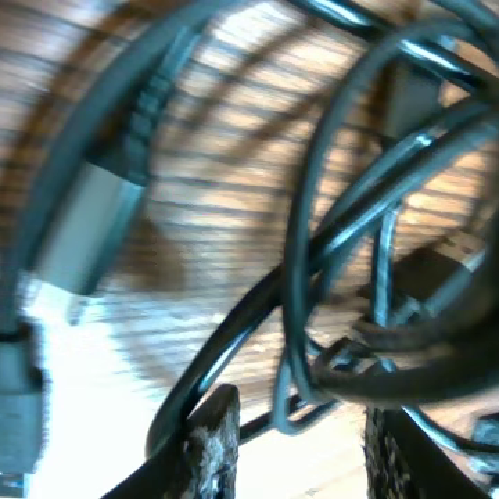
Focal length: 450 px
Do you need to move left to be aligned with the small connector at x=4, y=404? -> yes
